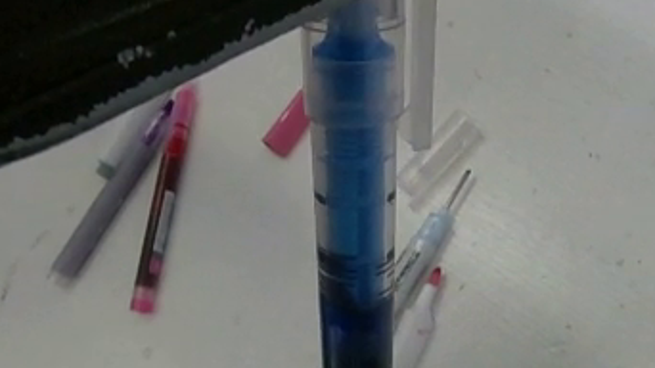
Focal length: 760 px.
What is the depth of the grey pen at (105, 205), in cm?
36.7
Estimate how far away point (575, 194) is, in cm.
29.3
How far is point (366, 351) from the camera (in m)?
0.102
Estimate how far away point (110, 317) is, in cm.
35.4
